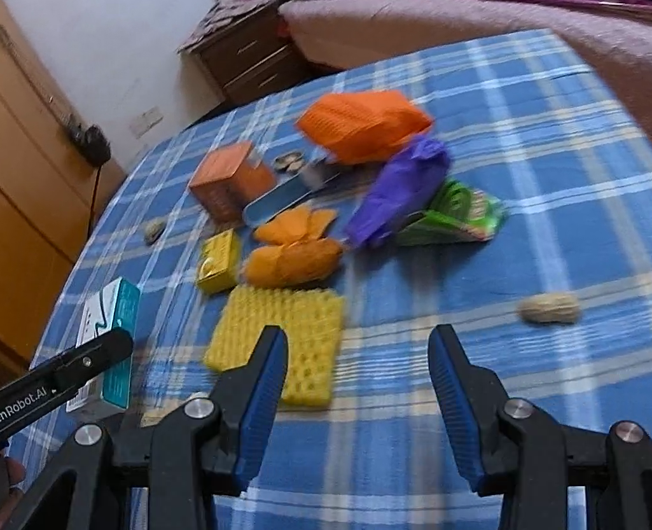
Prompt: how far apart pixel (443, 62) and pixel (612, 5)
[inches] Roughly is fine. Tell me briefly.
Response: distance from pixel (443, 62) to pixel (612, 5) is roughly 18 inches

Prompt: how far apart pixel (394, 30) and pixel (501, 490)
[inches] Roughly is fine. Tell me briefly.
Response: distance from pixel (394, 30) to pixel (501, 490) is roughly 45 inches

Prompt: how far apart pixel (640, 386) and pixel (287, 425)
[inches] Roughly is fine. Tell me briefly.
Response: distance from pixel (640, 386) to pixel (287, 425) is roughly 6 inches

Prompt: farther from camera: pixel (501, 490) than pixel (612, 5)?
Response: no

